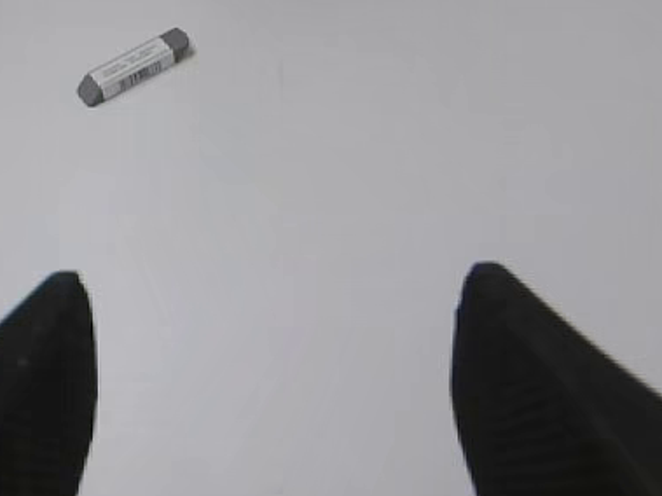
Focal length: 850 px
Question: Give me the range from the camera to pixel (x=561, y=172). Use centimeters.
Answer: 41.3 centimetres

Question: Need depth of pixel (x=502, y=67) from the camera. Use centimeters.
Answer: 44.8 centimetres

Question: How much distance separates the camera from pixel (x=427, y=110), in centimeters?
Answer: 43.1 centimetres

